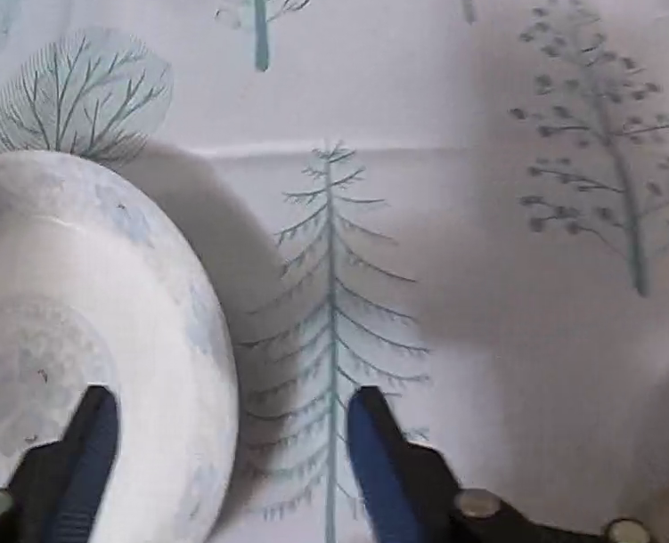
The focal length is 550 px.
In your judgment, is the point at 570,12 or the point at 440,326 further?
the point at 570,12

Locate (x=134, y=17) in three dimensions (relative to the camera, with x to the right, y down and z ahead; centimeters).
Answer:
(-8.7, -11.7, 21.6)

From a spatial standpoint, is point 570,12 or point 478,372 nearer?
point 478,372

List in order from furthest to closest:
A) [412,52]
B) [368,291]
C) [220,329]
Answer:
1. [412,52]
2. [368,291]
3. [220,329]

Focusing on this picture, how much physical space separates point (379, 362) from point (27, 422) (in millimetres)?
132

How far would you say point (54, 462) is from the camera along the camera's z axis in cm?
7.8

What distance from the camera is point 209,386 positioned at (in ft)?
0.569

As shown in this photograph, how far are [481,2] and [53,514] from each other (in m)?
0.233

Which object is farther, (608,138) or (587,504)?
(608,138)

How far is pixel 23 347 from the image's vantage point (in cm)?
18.4

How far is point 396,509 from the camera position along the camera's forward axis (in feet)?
0.283

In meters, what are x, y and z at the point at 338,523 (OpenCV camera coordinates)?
(0.004, 0.083, 0.167)

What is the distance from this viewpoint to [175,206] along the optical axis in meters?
0.195

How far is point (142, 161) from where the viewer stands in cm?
19.9

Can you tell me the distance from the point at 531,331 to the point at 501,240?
0.033 metres

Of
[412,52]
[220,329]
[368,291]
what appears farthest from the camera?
[412,52]

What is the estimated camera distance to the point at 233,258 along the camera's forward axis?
0.189 metres

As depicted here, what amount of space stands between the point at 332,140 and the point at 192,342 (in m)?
0.088

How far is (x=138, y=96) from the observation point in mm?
206

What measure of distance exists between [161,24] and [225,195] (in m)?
0.091

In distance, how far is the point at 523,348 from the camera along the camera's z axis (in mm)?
177

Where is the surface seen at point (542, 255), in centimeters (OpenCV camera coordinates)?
(7.4, -0.5, 18.4)

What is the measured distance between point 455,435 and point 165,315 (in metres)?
0.108
